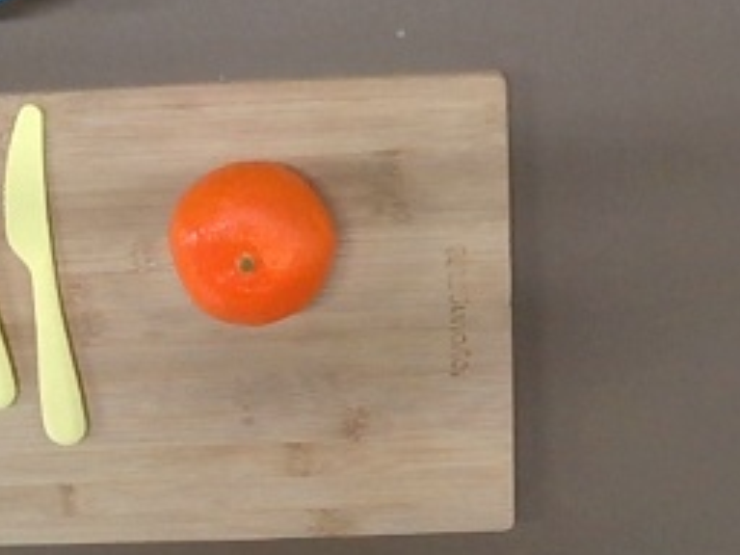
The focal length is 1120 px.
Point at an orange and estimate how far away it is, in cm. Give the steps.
Pixel: (252, 229)
Edges: (180, 278), (325, 205)
Size in the image = sqrt((325 - 180)^2 + (278 - 205)^2) = 162 px
Real size: about 7.2 cm
Depth = focal length * real size / size in the image = 1120 * 7.2 / 162 = 49.8 cm
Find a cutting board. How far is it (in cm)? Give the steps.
Pixel: (356, 417)
Edges: (181, 89), (196, 540)
Size in the image = sqrt((196 - 181)^2 + (540 - 89)^2) = 451 px
Real size: about 23.6 cm
Depth = focal length * real size / size in the image = 1120 * 23.6 / 451 = 58.6 cm
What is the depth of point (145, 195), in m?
0.55
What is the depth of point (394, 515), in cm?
58.1
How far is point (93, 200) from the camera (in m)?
0.55
